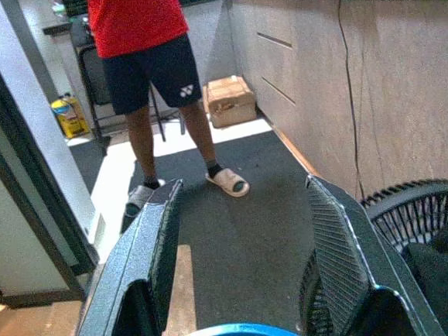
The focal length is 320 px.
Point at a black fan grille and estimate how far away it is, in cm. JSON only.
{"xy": [408, 212], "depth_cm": 36.5}
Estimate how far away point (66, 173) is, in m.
1.100
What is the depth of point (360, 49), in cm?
80.2
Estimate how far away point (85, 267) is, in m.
1.124
